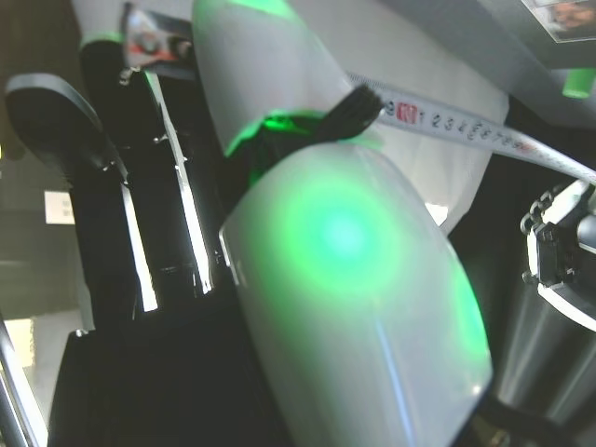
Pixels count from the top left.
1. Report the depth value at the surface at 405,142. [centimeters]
Approximately 40.1 cm
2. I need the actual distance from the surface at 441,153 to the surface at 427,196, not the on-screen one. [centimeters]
Approximately 6.7 cm
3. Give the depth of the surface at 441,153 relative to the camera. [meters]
Approximately 0.444 m
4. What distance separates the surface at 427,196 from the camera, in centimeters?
Approximately 46.8 cm
